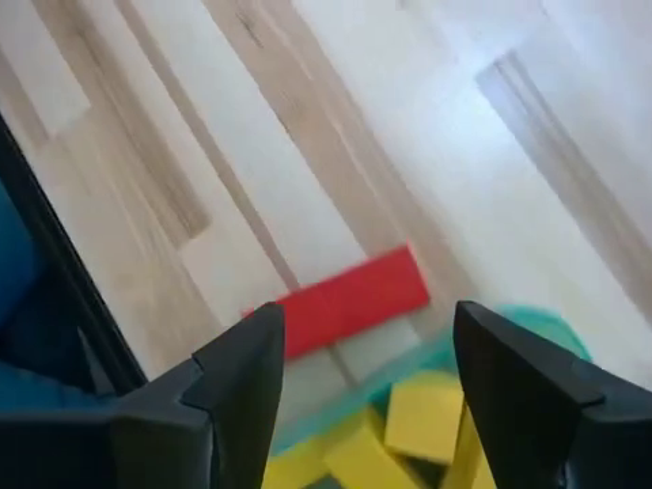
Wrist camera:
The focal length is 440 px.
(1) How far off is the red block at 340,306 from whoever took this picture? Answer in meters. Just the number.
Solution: 0.211
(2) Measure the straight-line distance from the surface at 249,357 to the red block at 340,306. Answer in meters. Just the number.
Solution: 0.137
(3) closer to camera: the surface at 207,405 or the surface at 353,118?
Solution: surface at 207,405
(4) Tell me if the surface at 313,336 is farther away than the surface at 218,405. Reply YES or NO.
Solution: YES
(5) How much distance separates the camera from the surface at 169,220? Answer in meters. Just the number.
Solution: 0.245
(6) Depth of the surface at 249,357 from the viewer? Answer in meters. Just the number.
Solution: 0.076
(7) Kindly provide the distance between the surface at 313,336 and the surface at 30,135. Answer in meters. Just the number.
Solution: 0.210
